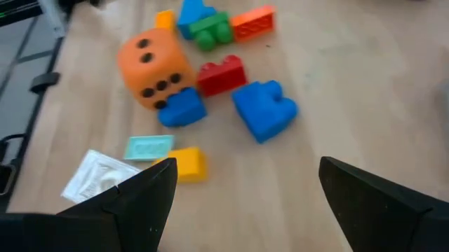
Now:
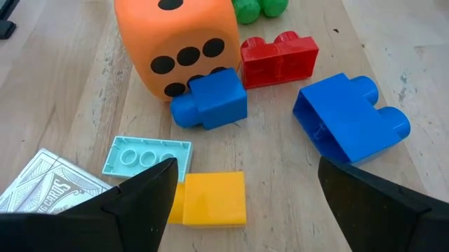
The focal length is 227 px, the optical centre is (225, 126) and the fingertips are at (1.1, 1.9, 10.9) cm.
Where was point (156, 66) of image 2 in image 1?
[144, 94]
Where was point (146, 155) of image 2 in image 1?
[149, 146]
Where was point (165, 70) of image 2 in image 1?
[150, 95]
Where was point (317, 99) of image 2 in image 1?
[241, 100]
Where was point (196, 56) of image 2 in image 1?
[165, 84]
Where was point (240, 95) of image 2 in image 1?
[197, 103]
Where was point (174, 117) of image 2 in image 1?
[161, 121]
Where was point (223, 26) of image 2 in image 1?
[177, 66]
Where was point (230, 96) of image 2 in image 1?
[191, 105]
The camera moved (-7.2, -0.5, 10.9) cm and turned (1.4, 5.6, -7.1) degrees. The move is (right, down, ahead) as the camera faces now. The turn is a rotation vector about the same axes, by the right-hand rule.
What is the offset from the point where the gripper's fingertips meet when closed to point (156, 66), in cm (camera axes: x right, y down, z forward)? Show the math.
Match in image 1: (144, 94)
Lens distortion: small
Corrected for the turn = (144, 94) rotated by (-1.4, -5.6, 7.1) degrees = (123, 87)
Shift in x = 123 - 156 = -33 px
Pixels from centre = 123 - 225 = -102 px
Depth = (focal length * move right - pixels from centre * move ahead) / shift = (227 * (-7.2) - (-102) * 10.9) / (-33) = (-1634.4 - (-1111.8)) / (-33) = -522.6 / (-33) = 15.8 cm
Right of the camera ≈ -4.9 cm
Down from the camera ≈ -4.3 cm
Offset = (right, down, depth) - fingertips = (-4.9, -4.3, 15.8) - (1.1, 1.9, 10.9) = (-6.0, -6.2, 4.9) cm
Would closing now pinch that exact spot? no
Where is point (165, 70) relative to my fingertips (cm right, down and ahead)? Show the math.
Match in image 1: (150, 95)
Lens distortion: small
Corrected for the turn = (150, 95) rotated by (-1.4, -5.6, 7.1) degrees = (129, 89)
Shift in x = 129 - 165 = -36 px
Pixels from centre = 129 - 225 = -96 px
Depth = (focal length * move right - pixels from centre * move ahead) / shift = (227 * (-7.2) - (-96) * 10.9) / (-36) = (-1634.4 - (-1046.4)) / (-36) = -588 / (-36) = 16.3 cm
Right of the camera = (x - centre x) * depth / focal length = (165 - 225) * 16.3 / 227 = -4.3 cm
Down from the camera = (y - centre y) * depth / focal length = (70 - 126) * 16.3 / 227 = -4.0 cm
Offset = (right, down, depth) - fingertips = (-4.3, -4.0, 16.3) - (1.1, 1.9, 10.9) = (-5.4, -5.9, 5.4) cm
Would closing now pinch that exact spot? no
